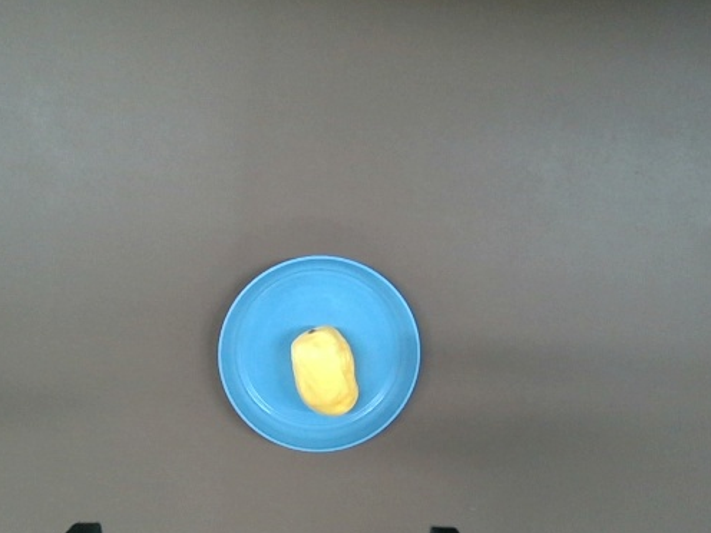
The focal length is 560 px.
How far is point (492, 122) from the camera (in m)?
0.525
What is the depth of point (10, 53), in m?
0.502
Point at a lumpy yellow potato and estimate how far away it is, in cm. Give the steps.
Pixel: (321, 353)
Opposite edges: (317, 326), (331, 414)
Apparent size = sqrt((331 - 317)^2 + (414 - 326)^2) = 89 px
True size: about 8.5 cm
Distance from the camera = focal length * true size / apparent size = 560 * 8.5 / 89 = 53.5 cm
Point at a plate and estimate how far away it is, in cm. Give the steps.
Pixel: (301, 293)
Opposite edges: (218, 353), (419, 353)
Apparent size = 419 - 218 = 201 px
True size: about 19.6 cm
Distance from the camera = focal length * true size / apparent size = 560 * 19.6 / 201 = 54.6 cm
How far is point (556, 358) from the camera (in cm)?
57.0
